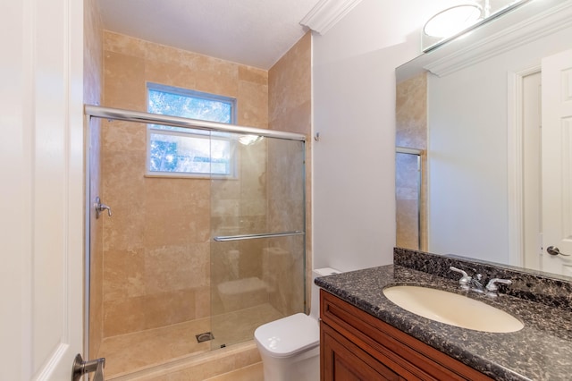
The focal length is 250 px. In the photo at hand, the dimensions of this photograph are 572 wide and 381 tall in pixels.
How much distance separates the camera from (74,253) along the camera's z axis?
0.63m

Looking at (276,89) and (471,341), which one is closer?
(471,341)

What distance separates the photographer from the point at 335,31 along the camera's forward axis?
1876 mm

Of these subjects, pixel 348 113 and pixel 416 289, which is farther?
pixel 348 113

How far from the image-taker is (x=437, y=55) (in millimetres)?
1232

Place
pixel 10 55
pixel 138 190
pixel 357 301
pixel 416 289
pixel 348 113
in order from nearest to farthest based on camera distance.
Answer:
1. pixel 10 55
2. pixel 357 301
3. pixel 416 289
4. pixel 348 113
5. pixel 138 190

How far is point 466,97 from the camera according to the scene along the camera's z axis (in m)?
1.13

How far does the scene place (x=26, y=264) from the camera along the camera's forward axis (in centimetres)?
39

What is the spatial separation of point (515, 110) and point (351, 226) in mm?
1037

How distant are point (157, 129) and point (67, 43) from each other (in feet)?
6.52

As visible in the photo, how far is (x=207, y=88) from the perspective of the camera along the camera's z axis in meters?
2.62

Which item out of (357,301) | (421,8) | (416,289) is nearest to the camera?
(357,301)

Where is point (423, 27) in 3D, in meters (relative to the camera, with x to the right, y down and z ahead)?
(0.70, -0.83, 1.28)

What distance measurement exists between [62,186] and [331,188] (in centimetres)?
163

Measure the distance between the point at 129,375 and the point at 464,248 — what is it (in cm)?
207

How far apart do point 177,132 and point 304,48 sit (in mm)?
1444

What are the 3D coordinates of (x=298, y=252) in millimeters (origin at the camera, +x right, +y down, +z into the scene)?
(117, 559, 2264)

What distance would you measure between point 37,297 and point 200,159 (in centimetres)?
227

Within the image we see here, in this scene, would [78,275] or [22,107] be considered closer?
[22,107]

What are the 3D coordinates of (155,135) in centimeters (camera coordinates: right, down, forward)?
(-125, -53, 242)

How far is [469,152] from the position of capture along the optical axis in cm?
112

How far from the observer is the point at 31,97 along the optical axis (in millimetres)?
407

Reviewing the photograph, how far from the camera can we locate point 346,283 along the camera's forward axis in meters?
1.04
